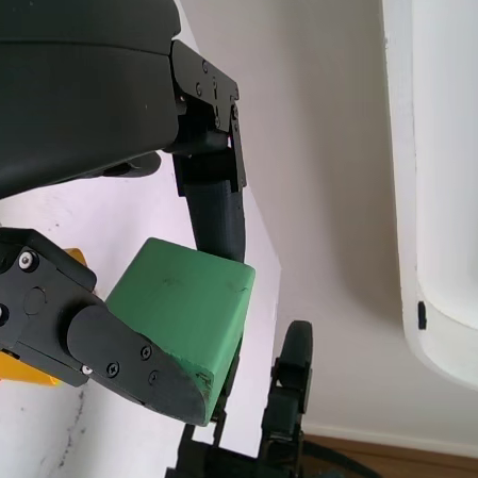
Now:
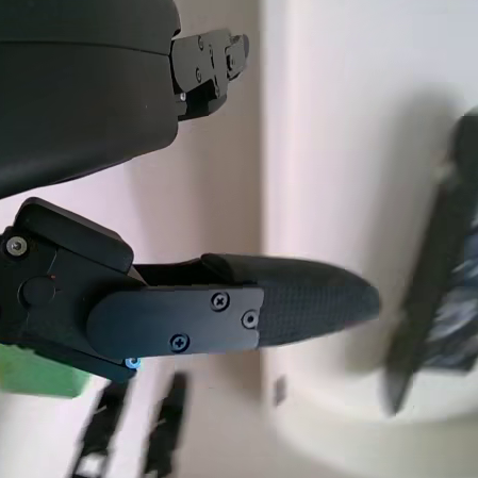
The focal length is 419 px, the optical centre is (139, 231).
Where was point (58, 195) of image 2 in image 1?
hidden
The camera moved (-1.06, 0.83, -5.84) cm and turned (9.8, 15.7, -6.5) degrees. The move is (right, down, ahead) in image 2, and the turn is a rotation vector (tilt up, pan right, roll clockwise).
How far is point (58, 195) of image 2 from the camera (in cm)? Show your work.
Same point in image 1: hidden, so can't triangulate
Depth ≈ 46.3 cm
